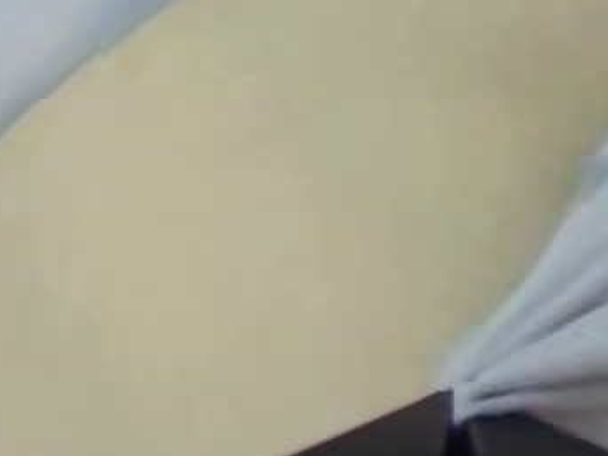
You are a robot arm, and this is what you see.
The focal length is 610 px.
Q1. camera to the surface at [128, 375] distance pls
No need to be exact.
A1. 38 cm

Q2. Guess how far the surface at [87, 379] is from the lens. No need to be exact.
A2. 39 cm

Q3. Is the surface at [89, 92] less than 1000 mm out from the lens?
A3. Yep

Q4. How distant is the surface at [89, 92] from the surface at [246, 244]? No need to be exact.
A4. 20 cm

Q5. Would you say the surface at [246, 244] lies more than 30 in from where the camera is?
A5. Nope

